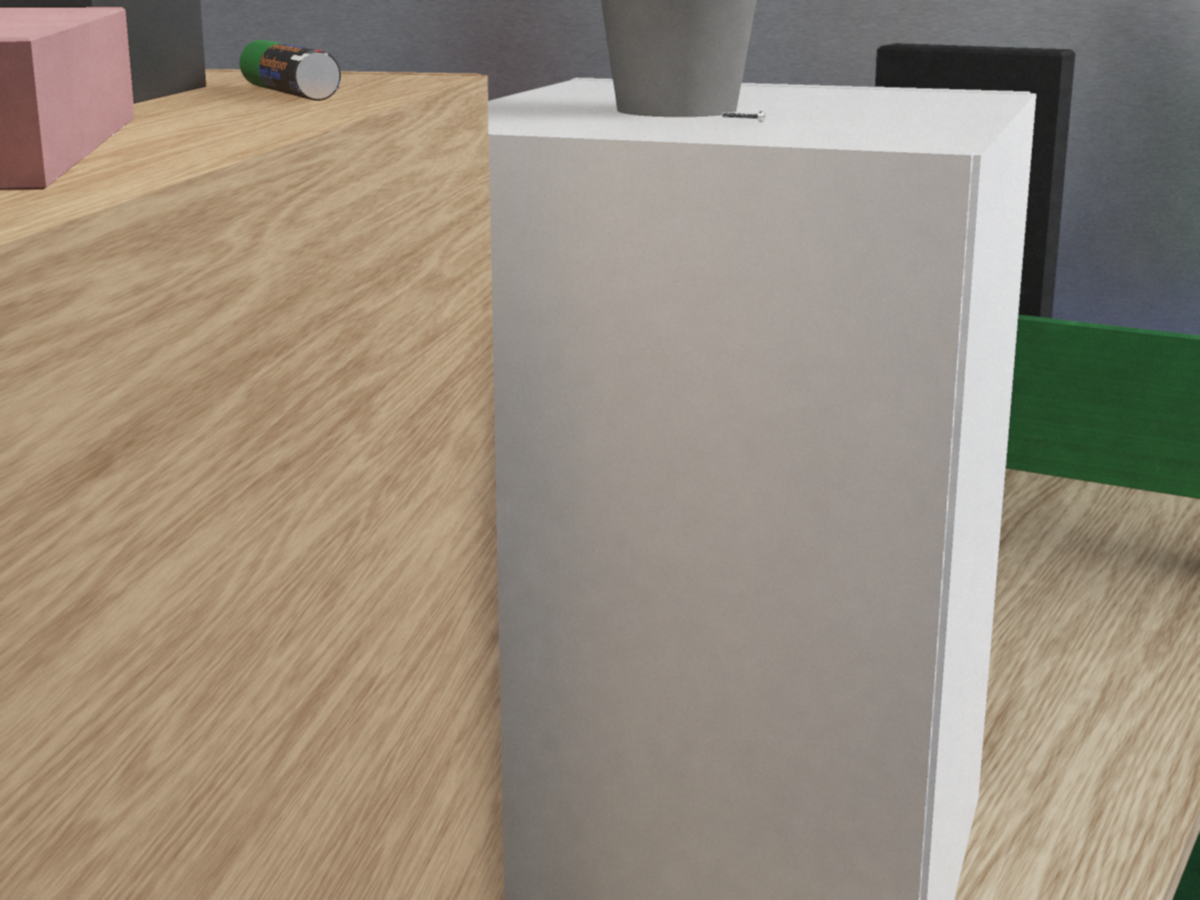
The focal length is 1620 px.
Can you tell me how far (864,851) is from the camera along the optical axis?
0.809 m

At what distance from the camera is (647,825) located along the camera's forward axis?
84.6 cm

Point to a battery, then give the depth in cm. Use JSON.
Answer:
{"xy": [290, 69], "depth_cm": 59.2}

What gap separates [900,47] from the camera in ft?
5.974

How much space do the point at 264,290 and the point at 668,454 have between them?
0.344 m

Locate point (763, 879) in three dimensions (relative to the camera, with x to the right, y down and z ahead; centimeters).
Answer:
(8.4, 22.1, 83.3)

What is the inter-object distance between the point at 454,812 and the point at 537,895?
0.620 ft

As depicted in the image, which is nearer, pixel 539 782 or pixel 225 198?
pixel 225 198

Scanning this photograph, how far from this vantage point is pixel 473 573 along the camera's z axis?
725 millimetres

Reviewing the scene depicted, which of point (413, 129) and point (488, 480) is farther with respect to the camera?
point (488, 480)

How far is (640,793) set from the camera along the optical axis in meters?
0.842

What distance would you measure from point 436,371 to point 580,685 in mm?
248

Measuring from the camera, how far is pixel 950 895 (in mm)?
952

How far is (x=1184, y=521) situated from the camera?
63.28 inches

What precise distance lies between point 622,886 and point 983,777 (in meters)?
0.364

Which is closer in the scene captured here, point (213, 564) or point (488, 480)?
point (213, 564)

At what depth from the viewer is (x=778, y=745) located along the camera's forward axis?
0.807 metres

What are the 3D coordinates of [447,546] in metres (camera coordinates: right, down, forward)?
(-0.064, 0.041, 0.679)
